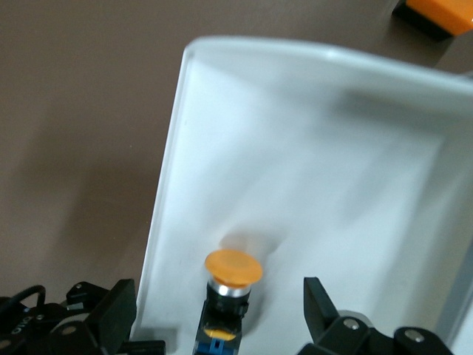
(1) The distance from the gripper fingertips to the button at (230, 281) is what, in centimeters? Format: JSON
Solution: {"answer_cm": 6.4}
